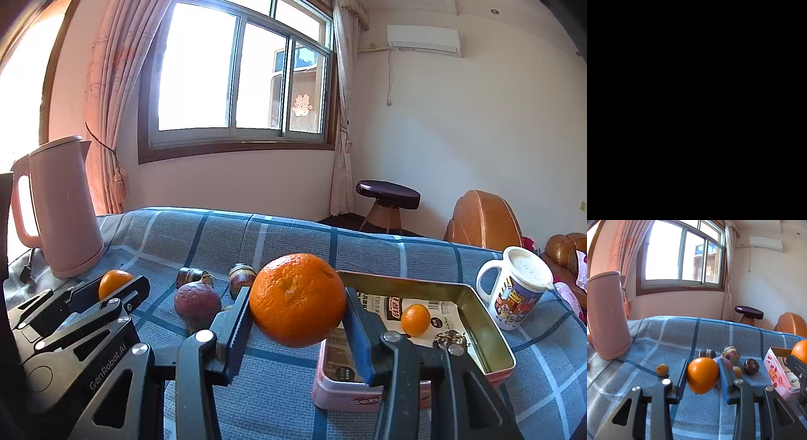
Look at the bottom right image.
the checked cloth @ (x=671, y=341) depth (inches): 11.3
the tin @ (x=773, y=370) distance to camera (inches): 7.0
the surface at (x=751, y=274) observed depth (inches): 74.7
